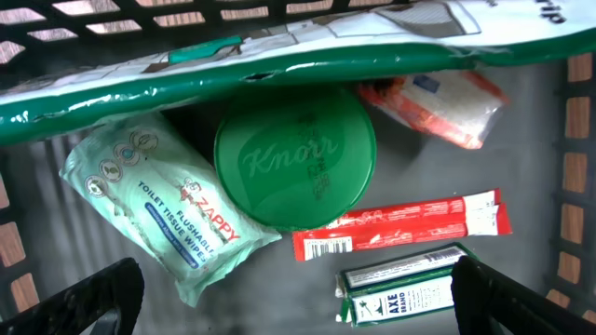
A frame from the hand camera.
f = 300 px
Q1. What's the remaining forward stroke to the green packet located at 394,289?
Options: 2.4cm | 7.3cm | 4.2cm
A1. 7.3cm

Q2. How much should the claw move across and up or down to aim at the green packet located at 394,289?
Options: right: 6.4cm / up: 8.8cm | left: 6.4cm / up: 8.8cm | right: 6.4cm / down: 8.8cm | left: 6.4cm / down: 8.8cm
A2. right: 6.4cm / down: 8.8cm

